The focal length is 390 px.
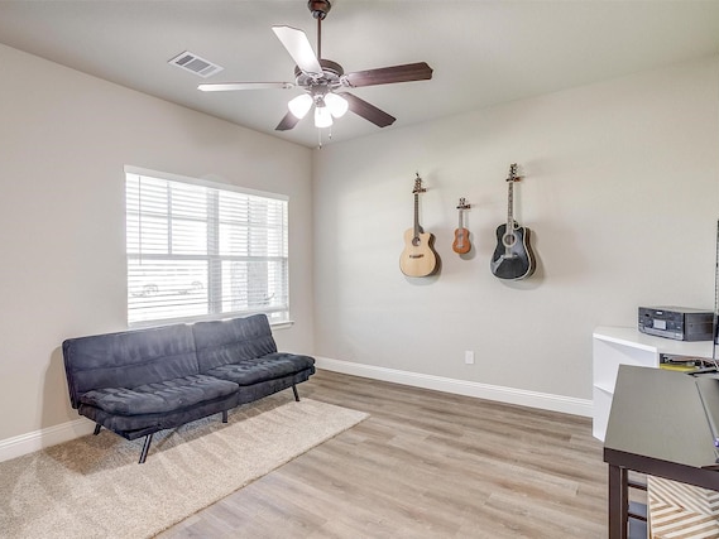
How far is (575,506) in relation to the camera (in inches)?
78.0

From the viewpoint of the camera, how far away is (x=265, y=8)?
2.26 meters

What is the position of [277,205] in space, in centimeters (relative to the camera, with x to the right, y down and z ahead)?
(-96, -76, 461)

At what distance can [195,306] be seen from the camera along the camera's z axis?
3.76 m

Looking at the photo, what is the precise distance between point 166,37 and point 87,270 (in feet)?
5.91

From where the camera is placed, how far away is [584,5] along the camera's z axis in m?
2.20

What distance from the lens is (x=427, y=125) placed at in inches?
157

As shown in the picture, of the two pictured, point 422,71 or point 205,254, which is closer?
point 422,71

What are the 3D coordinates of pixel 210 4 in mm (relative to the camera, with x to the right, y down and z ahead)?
(-842, -1503, 2233)

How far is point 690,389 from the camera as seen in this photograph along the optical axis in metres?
1.66

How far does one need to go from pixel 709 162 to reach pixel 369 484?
3184 mm

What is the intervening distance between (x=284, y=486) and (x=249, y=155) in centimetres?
326

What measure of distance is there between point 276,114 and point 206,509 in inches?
129

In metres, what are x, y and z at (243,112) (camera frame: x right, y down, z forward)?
(-1.11, -1.50, 3.78)

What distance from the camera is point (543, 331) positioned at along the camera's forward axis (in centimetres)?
337

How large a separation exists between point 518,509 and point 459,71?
2914mm

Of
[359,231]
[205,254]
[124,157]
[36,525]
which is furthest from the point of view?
[359,231]

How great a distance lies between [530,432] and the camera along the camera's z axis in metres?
2.90

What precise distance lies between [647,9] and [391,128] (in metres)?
2.39

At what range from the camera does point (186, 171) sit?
3665 millimetres

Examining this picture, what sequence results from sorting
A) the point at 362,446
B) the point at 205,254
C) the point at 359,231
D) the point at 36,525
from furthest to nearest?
the point at 359,231 → the point at 205,254 → the point at 362,446 → the point at 36,525

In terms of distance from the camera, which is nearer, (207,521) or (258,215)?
(207,521)
